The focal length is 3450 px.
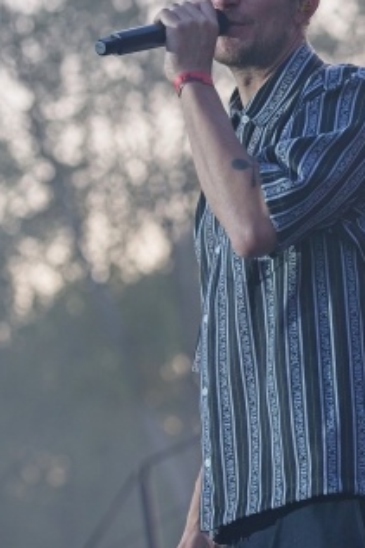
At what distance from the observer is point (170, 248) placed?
157 feet

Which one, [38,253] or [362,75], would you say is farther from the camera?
[38,253]

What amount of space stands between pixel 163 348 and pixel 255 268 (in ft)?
173

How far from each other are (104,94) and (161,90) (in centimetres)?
95

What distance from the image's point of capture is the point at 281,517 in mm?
4961

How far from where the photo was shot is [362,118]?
522 cm

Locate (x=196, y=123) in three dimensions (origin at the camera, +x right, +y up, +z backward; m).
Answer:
(0.02, 0.23, -5.18)

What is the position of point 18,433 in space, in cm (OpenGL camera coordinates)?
(-324, -314, -6820)

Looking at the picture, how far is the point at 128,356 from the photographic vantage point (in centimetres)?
4952

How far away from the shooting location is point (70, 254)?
5290cm

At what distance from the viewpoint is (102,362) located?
216 ft

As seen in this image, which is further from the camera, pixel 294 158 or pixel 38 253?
pixel 38 253

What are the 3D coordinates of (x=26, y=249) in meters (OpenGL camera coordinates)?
(-2.52, 0.39, -55.94)

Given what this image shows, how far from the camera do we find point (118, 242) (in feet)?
164

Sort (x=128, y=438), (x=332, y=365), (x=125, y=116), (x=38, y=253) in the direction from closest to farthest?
(x=332, y=365), (x=125, y=116), (x=38, y=253), (x=128, y=438)

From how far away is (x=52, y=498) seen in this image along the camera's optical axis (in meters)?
70.0

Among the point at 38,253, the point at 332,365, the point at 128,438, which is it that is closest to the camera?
the point at 332,365

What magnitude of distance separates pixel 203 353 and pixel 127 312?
174 ft

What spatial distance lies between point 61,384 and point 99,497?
9.30ft

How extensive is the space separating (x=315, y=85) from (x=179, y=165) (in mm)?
41421

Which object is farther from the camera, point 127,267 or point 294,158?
point 127,267

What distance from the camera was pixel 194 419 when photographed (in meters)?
57.9

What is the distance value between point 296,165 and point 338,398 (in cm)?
38
